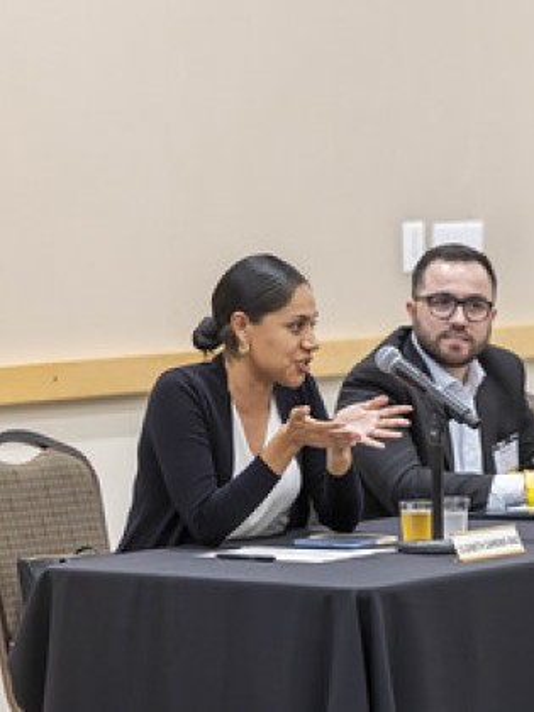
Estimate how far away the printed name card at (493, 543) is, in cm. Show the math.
Edge pixels: (453, 549), (521, 538)
Physical size ≈ 12.1 cm
Apparent size = √((521 - 453)² + (549 - 538)²) = 69 px
Focal length ≈ 3020 px
Distance from the camera = focal length × physical size / apparent size = 3020 × 12.1 / 69 = 529.6 cm
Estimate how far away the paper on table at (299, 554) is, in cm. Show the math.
Edge pixels: (216, 551), (394, 552)
Physical size ≈ 32.2 cm
Apparent size = √((394 - 216)² + (552 - 551)²) = 178 px
Distance from the camera = focal length × physical size / apparent size = 3020 × 32.2 / 178 = 546.3 cm
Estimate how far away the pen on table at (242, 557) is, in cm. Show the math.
Edge pixels: (215, 555), (275, 559)
Physical size ≈ 10.8 cm
Apparent size = √((275 - 215)² + (559 - 555)²) = 60 px
Distance from the camera = focal length × physical size / apparent size = 3020 × 10.8 / 60 = 543.6 cm
